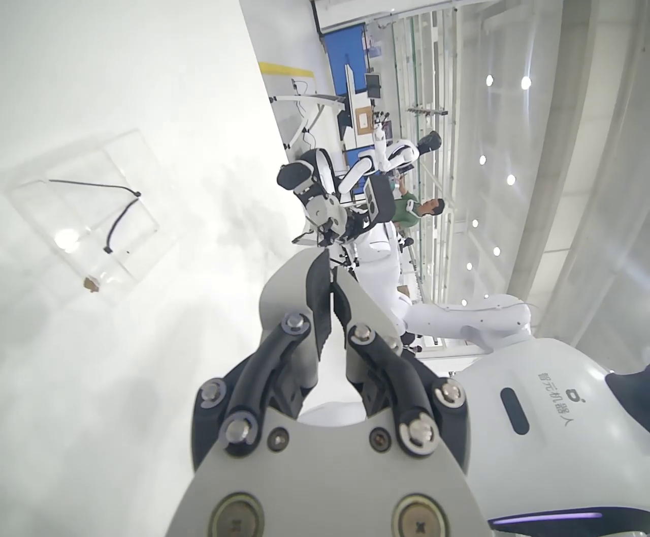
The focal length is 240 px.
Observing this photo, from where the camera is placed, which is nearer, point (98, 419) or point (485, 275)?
point (98, 419)

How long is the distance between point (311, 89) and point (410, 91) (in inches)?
103.83

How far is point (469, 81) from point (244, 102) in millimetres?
5777

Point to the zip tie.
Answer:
(137, 194)

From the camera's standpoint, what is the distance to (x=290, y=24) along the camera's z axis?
2.816 metres

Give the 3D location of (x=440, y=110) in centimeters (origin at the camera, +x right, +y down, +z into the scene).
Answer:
(223.4, -323.6, 483.9)

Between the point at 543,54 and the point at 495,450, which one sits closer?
the point at 495,450

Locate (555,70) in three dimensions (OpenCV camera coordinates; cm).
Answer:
(322.0, -283.8, 307.0)

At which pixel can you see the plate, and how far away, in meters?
[100, 157], 0.198 meters

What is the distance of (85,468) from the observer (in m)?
0.156

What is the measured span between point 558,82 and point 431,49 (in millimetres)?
2284

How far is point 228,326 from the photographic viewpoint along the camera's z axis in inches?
13.51

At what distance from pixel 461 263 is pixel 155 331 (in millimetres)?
6632

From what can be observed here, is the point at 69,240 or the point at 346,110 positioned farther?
the point at 346,110

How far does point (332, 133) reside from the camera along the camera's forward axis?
13.127 ft

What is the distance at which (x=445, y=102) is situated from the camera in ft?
15.450

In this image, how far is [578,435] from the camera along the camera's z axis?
278 millimetres

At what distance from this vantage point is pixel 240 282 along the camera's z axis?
1.264ft

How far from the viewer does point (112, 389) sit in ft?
0.613
